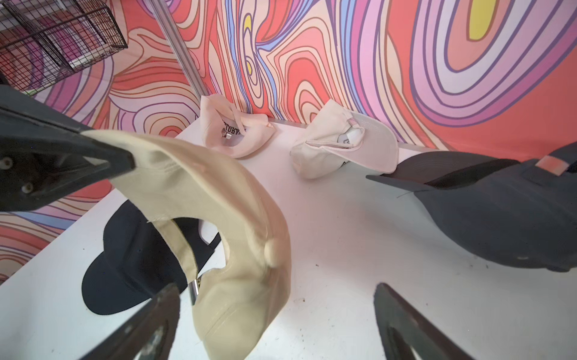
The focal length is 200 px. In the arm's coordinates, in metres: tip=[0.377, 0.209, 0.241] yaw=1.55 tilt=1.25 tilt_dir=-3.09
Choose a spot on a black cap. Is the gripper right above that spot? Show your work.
Black cap: pixel (135, 266)
Where the gripper would land: (316, 356)
Offset right in the picture ≈ -0.260 m
Offset up in the picture ≈ 0.095 m
Picture right, in the arm's axes = (cos(yaw), sin(yaw)) = (cos(1.55), sin(1.55)) = (0.021, 1.000)
Picture up, in the arm's axes = (-sin(yaw), cos(yaw)) = (-1.000, 0.021)
Move = offset right × picture right + offset up × picture up = -0.260 × (0.021, 1.000) + 0.095 × (-1.000, 0.021) = (-0.100, -0.258) m
New position = tip + move = (0.377, 0.209) + (-0.100, -0.258) = (0.277, -0.049) m
Distance to move = √((-0.100)² + (-0.258)²) = 0.277 m
Lined up (within 0.02 m)? 0.277 ≥ 0.02, so no
